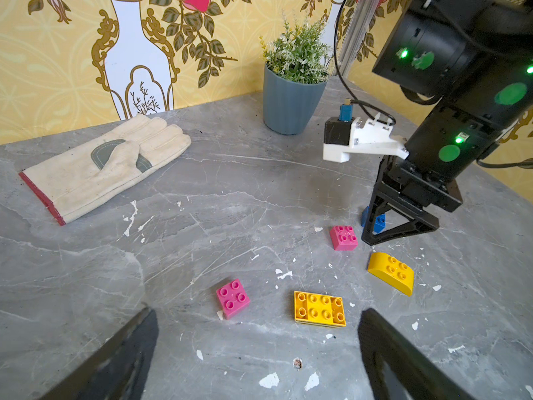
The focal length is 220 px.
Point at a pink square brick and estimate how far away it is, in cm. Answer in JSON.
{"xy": [231, 293], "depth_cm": 27.2}
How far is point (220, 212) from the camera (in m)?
0.367
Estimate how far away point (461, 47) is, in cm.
16.3
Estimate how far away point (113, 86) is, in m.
0.446
